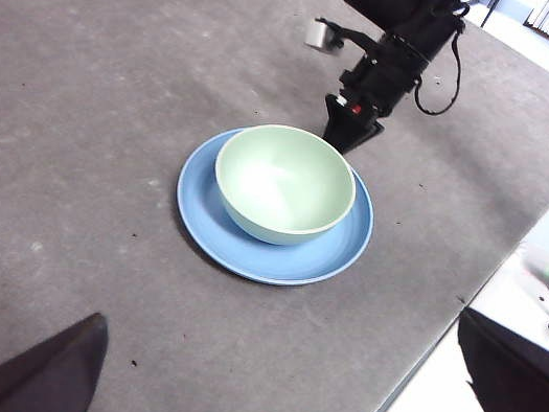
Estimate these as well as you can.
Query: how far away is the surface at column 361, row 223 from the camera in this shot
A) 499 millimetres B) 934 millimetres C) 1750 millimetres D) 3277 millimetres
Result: A)
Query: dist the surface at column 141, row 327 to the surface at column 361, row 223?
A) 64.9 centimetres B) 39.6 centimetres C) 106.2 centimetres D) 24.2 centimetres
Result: D)
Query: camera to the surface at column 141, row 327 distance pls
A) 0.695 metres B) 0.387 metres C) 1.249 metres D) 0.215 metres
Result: B)
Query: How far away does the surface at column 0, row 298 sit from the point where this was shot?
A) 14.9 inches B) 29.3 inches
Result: A)
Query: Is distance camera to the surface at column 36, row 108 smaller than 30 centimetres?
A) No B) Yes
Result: A)
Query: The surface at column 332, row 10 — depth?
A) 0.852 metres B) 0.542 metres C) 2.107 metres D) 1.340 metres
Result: A)
